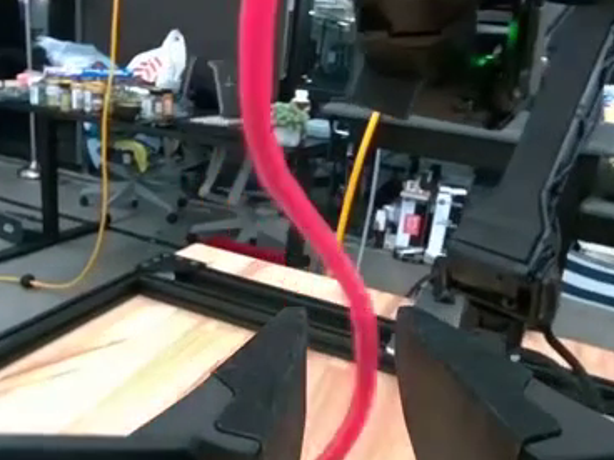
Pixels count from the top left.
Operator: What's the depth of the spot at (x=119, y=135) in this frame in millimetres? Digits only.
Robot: 3177
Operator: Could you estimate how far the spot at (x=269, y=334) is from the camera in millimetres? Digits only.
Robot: 89
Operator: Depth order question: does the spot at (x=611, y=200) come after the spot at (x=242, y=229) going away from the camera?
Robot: No.
